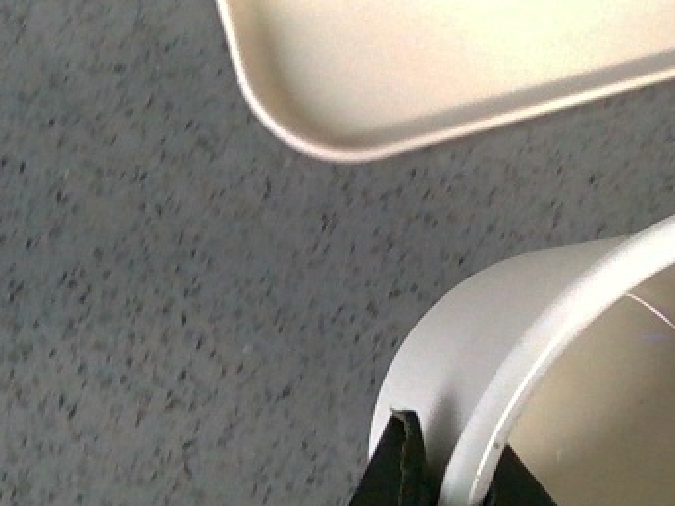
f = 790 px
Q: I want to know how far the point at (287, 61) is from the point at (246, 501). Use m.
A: 0.132 m
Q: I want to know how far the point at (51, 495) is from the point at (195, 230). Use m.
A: 0.085 m
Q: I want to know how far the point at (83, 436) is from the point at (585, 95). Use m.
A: 0.180 m
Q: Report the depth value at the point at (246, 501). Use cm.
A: 22.3 cm
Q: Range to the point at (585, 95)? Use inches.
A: 9.4 in
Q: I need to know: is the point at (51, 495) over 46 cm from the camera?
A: no
